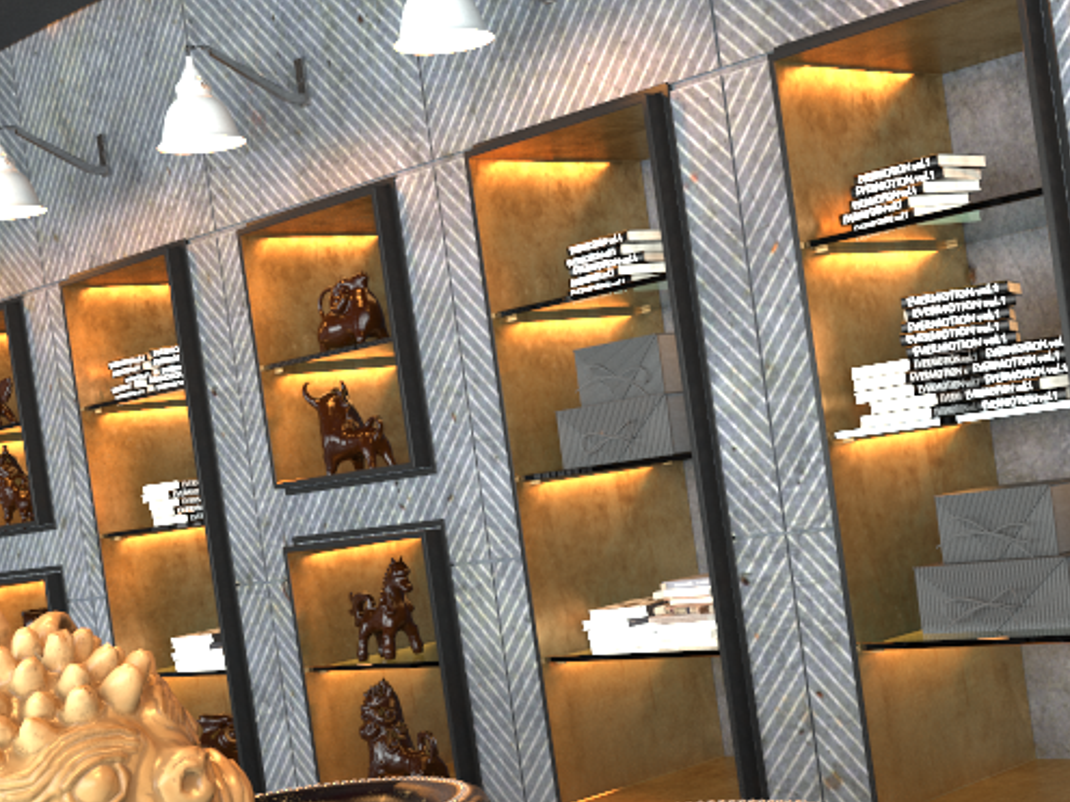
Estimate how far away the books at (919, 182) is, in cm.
443.6
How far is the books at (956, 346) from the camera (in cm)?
434.8
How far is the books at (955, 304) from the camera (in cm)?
436.1
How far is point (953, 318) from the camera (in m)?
4.37
